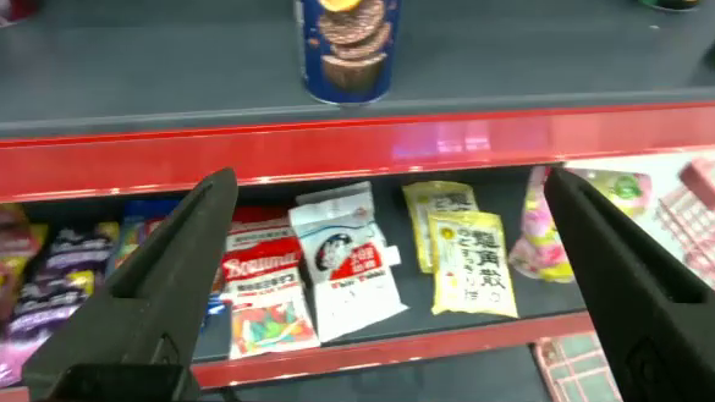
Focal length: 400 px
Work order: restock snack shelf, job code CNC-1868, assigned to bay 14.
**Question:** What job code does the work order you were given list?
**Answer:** CNC-1868

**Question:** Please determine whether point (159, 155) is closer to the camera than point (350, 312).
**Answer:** Yes

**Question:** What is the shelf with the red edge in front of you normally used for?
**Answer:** It is used to hold and display goods.

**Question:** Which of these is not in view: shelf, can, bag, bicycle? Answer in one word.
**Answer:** Bicycle

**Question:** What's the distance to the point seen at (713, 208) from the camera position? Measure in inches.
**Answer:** 21.9

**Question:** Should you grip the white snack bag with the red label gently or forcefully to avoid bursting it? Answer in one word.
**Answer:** Gently

